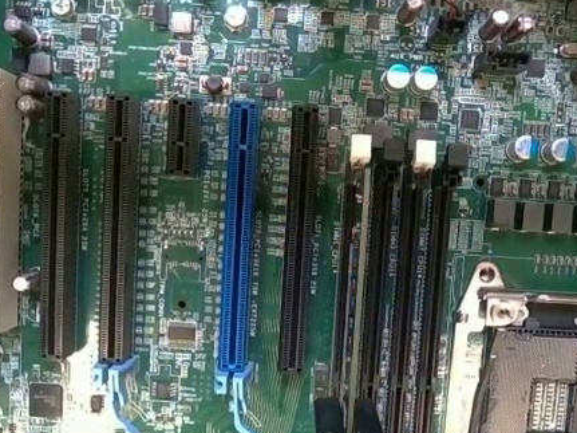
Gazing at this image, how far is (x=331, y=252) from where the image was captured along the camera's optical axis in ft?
0.60

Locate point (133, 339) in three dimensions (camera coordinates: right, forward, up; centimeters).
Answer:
(-5.5, 18.6, -4.4)

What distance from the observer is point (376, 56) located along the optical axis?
184 mm

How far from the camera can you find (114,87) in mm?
185

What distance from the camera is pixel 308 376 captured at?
7.28 inches

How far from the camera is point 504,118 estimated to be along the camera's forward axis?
0.604 ft

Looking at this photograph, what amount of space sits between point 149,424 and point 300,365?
0.197 feet

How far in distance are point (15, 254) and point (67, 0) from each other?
0.09 metres

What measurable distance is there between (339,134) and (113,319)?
0.10 meters

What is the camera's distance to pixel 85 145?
0.18 m

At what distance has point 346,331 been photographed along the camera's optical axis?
184 mm

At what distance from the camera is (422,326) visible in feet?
0.60

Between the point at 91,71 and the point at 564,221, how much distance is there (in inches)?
6.70

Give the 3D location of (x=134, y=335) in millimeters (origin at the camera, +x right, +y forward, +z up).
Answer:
(-55, 186, -42)

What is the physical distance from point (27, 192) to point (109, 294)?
0.152 ft

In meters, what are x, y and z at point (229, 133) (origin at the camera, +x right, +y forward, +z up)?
(-0.019, 0.177, 0.027)

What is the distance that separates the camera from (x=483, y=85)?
184 mm

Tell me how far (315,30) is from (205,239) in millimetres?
81
